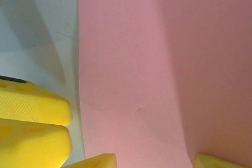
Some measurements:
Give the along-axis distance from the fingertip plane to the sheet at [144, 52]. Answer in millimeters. approx. 20 millimeters
